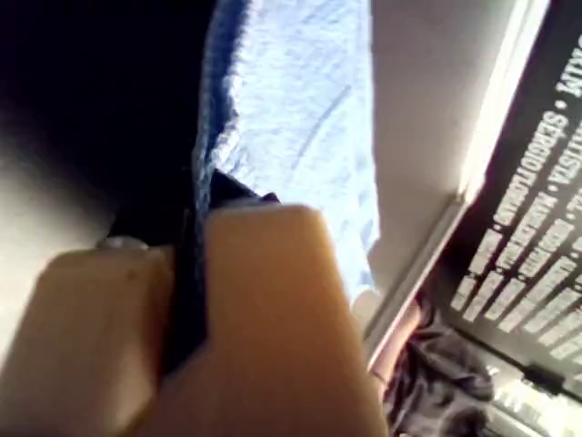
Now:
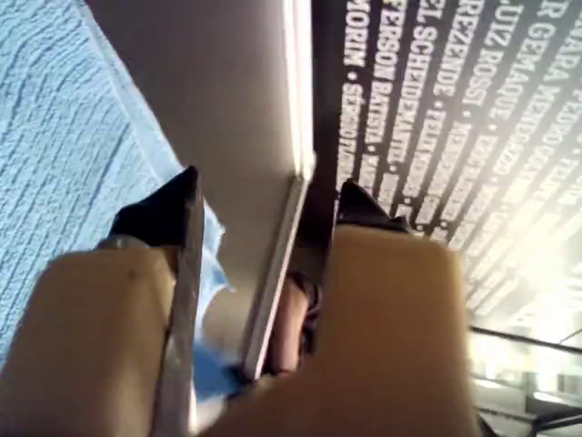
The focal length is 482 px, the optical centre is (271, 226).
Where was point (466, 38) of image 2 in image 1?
out of view
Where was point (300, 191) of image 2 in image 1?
[457, 212]
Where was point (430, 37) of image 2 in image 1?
out of view
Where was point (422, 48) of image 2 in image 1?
out of view
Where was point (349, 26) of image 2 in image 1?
[579, 49]
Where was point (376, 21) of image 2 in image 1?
out of view
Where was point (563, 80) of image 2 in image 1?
out of view
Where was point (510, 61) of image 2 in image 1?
out of view
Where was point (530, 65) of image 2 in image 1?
out of view
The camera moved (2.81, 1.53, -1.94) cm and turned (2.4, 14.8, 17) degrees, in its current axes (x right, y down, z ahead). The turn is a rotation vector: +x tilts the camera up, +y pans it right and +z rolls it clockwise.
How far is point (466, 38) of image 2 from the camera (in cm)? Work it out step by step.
Match in image 1: out of view, so can't triangulate
Depth ≈ 61.1 cm
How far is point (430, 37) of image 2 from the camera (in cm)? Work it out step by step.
Match in image 1: out of view, so can't triangulate
Depth ≈ 62.4 cm
